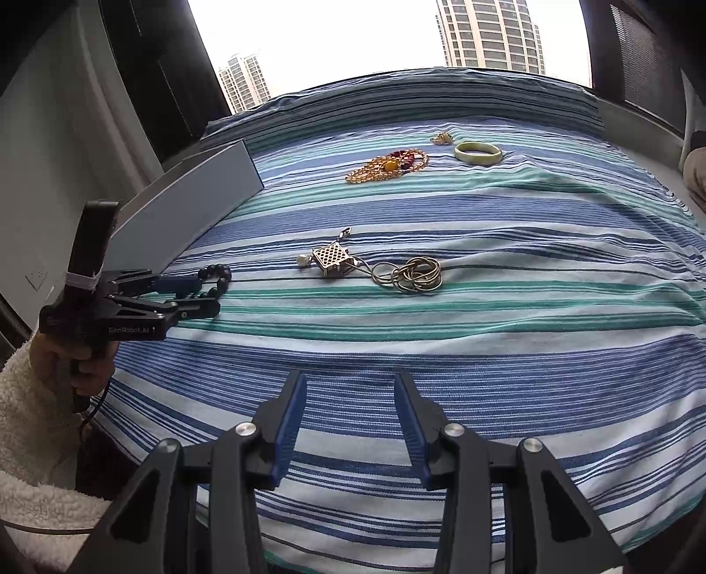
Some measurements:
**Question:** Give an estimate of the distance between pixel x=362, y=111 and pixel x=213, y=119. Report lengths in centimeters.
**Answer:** 60 centimeters

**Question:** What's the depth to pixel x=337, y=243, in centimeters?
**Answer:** 24 centimeters

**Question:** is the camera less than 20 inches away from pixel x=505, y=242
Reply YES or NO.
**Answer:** YES

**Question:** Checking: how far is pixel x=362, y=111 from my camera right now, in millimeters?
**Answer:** 548 millimeters

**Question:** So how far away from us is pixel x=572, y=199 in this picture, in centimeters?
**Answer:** 22 centimeters

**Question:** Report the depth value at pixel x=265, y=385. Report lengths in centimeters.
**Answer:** 17 centimeters

